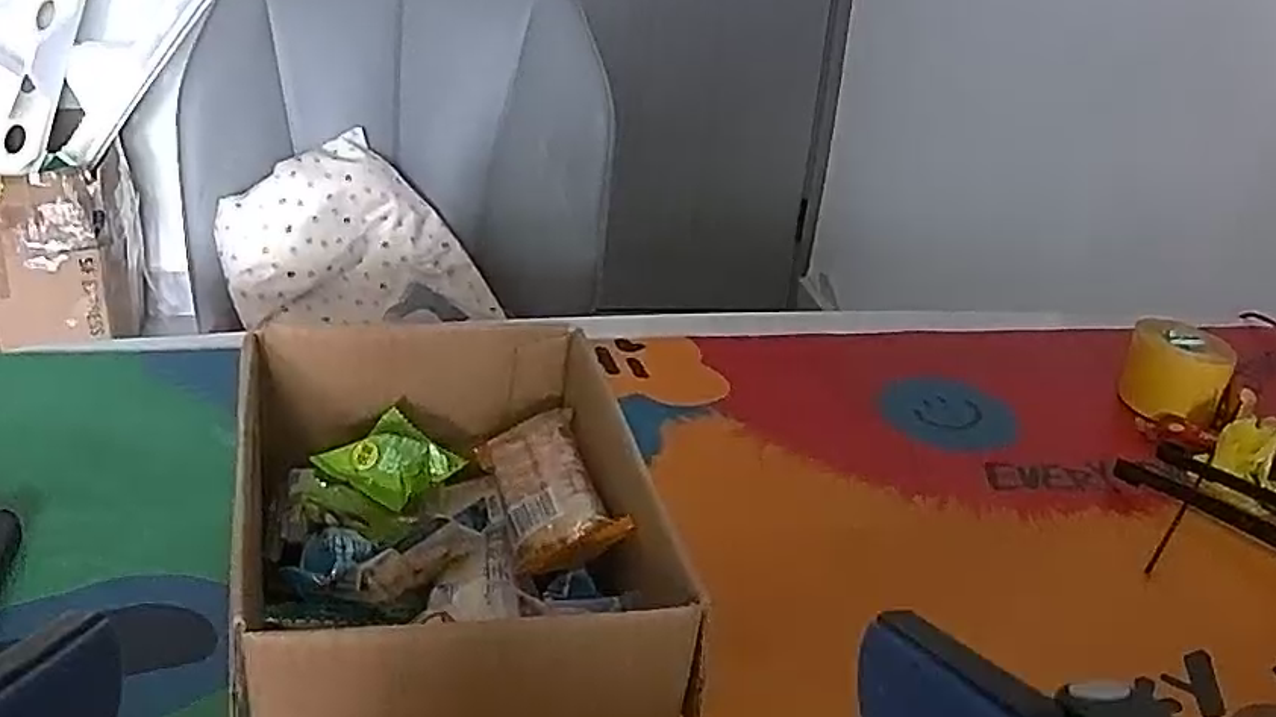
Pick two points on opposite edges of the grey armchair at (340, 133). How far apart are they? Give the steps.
Actual size ~ 45.7 cm
Edge pixels: (178, 139), (613, 123)
Apparent size = sqrt((613 - 178)**2 + (139 - 123)**2) = 435 px
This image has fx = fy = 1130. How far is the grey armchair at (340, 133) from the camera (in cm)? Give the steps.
Depth = focal length * actual size / apparent size = 1130 * 45.7 / 435 = 118.7 cm
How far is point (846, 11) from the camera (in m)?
2.102
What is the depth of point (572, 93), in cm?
118.2
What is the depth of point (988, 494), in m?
0.594
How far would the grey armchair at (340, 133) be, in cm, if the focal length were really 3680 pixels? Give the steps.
Depth = focal length * actual size / apparent size = 3680 * 45.7 / 435 = 386.6 cm
